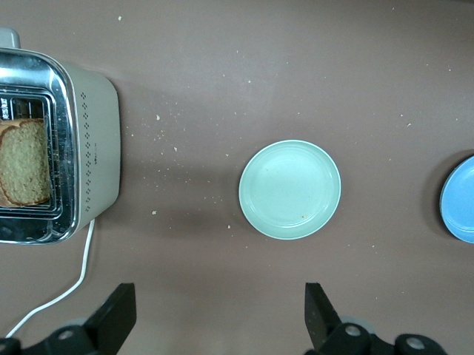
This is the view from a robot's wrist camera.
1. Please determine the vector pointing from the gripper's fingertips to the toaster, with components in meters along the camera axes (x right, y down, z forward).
(-0.196, -0.163, 0.193)
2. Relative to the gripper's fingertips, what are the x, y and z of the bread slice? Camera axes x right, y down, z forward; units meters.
(-0.248, -0.104, 0.177)
